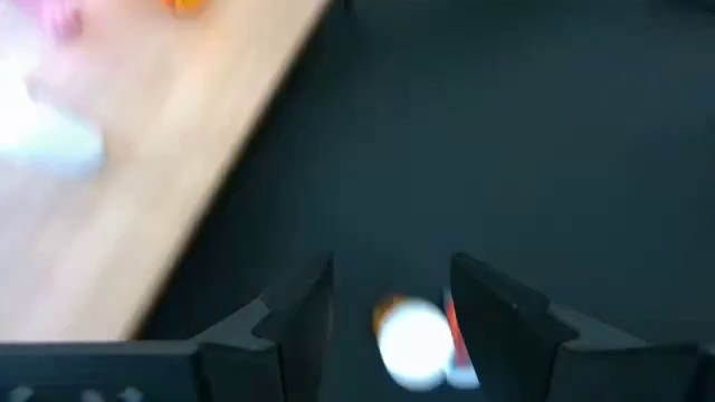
Pixel x=362, y=144 — depth? Write numbers in words. Thirty centimetres
What is the depth value of the white-capped bottle located at x=416, y=340? Write numbers in words. Twenty-two centimetres
In this picture, how far from the camera is pixel x=263, y=382? Write numbers in words. Five centimetres
Estimate the distance from the camera to pixel x=324, y=39. Write numbers in words. Thirty-one centimetres
